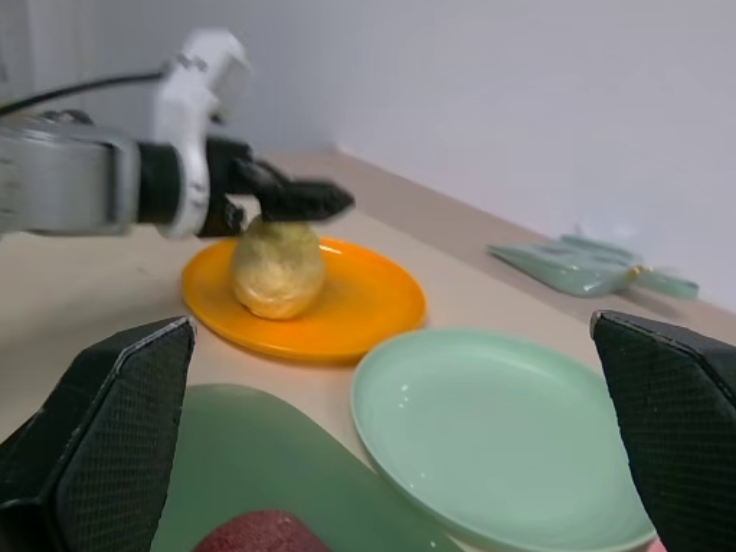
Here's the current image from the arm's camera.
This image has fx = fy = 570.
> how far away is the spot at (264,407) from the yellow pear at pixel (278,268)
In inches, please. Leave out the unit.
4.1
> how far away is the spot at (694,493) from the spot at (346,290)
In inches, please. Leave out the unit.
17.0
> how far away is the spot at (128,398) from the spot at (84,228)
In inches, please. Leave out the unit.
10.1
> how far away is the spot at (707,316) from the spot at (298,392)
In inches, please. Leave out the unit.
17.8
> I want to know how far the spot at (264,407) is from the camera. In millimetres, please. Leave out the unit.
347
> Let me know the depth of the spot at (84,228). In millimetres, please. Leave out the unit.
295
